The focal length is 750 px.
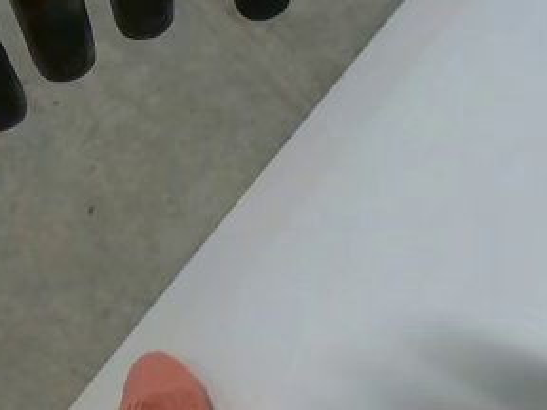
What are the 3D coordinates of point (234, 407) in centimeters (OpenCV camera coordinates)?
(-2.1, 11.1, 40.1)

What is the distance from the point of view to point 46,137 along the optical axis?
668mm

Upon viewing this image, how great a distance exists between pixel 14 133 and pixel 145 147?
113 millimetres

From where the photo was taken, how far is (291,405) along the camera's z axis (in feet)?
1.16

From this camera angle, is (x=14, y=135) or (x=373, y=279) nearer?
(x=373, y=279)

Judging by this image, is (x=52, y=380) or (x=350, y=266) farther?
(x=52, y=380)

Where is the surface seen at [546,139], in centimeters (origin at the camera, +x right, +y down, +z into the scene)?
(12.5, -3.0, 34.6)

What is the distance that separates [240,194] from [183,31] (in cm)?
15.7

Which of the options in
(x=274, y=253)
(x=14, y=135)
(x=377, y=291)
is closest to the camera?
(x=377, y=291)

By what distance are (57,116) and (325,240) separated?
31.6cm

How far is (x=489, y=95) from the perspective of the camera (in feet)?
1.41

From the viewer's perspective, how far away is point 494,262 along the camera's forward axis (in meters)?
0.31

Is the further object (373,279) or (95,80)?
(95,80)

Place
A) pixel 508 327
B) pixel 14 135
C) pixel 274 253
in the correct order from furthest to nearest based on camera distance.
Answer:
1. pixel 14 135
2. pixel 274 253
3. pixel 508 327

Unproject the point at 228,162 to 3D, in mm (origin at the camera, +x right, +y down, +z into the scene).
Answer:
(-42, -39, 720)

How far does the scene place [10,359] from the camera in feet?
2.19

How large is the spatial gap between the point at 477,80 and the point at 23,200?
0.41 meters

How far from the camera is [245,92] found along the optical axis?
72.1 cm

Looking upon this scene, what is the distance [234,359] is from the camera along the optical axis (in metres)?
0.45

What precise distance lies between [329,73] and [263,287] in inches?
12.28

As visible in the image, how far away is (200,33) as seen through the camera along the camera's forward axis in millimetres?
704

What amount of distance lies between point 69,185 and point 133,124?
0.08 meters

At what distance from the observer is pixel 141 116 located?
692 mm
